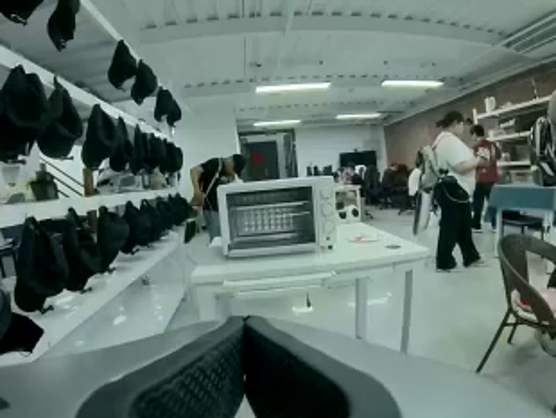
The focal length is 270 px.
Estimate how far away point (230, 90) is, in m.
4.734
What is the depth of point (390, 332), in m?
1.516
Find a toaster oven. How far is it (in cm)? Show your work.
Position in the image: (269, 216)
Edge pixels: (221, 221), (334, 211)
Apparent size = sqrt((334 - 221)^2 + (221 - 211)^2) = 113 px
True size ≈ 40.9 cm
Depth = focal length * true size / apparent size = 270 * 40.9 / 113 = 97.7 cm
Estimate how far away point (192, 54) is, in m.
3.632
